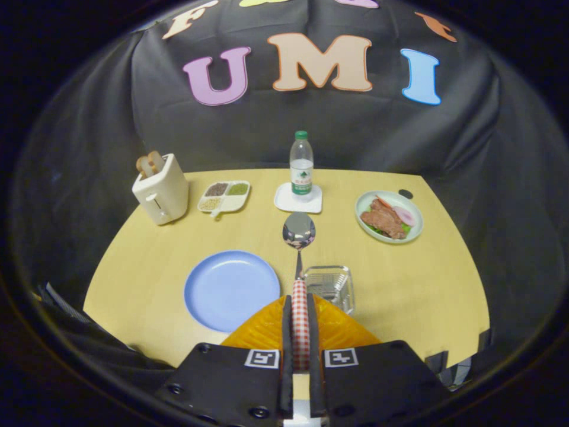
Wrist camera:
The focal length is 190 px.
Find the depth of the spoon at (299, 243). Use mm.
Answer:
about 192 mm
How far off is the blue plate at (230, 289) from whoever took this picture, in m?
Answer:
about 0.360 m
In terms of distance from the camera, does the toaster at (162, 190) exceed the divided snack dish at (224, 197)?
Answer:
no
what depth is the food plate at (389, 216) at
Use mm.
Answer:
about 436 mm
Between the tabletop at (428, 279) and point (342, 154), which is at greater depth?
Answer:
point (342, 154)
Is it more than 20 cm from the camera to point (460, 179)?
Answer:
yes
